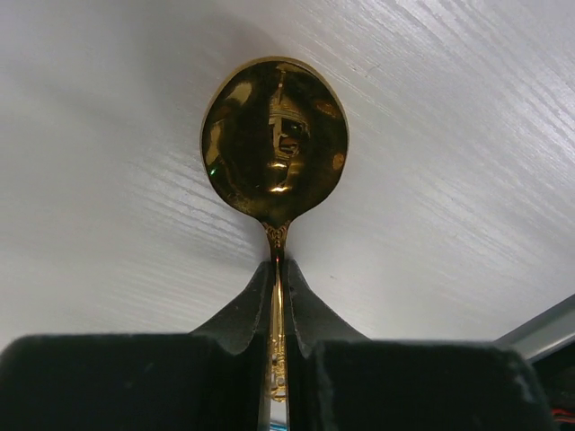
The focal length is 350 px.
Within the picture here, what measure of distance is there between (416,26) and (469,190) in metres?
0.063

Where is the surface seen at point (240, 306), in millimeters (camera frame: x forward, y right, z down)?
(94, -13, 24)

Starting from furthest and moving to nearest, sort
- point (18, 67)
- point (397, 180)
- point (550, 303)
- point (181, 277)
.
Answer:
point (550, 303)
point (181, 277)
point (397, 180)
point (18, 67)

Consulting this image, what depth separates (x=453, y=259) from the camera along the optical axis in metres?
0.150

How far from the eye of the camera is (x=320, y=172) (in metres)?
0.113

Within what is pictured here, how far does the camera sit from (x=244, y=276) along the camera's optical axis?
150 mm

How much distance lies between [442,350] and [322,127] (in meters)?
0.082

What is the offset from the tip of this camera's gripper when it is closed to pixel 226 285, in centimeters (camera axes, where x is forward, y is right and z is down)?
(0.4, -2.3, 0.9)

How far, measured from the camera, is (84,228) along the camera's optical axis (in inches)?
5.14

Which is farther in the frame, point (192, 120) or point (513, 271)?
point (513, 271)

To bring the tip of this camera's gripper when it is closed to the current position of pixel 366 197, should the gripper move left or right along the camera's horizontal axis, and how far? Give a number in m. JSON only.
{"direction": "right", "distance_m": 0.032}

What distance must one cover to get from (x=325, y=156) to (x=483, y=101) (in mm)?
51

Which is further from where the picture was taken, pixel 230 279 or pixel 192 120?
pixel 230 279

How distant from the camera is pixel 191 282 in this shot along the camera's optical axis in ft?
0.495

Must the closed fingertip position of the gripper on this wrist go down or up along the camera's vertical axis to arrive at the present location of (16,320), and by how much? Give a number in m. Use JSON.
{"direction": "down", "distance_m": 0.027}

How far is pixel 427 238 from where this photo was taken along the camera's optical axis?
0.142 m

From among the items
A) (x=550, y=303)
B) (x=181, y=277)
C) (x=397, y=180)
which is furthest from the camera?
(x=550, y=303)

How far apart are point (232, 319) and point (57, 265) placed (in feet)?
0.321

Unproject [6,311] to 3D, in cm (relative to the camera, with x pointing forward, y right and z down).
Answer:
(15.7, -12.6, 4.2)

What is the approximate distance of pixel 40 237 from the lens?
13.2cm

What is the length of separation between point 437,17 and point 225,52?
0.058 metres

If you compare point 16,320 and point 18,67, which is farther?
point 16,320

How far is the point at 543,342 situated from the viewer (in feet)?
0.634

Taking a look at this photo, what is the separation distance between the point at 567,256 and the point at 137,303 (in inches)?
7.52

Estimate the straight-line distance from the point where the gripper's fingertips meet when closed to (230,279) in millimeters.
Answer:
22

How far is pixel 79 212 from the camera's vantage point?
0.126 m

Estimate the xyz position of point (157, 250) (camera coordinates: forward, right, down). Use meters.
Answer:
(0.139, -0.051, 0.012)
